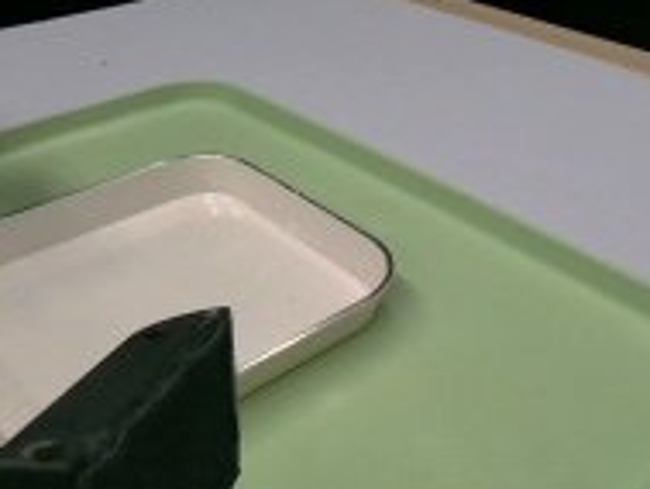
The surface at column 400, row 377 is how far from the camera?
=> Estimated at 26.0 centimeters.
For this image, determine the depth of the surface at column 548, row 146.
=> It's roughly 40.3 centimeters from the lens.
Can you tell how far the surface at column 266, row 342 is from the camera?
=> The camera is 28.2 centimeters from the surface at column 266, row 342.
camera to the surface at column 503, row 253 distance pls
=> 31.4 centimeters from the camera.
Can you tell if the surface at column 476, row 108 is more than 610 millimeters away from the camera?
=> No
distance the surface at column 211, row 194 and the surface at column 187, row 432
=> That's roughly 30.0 centimeters.
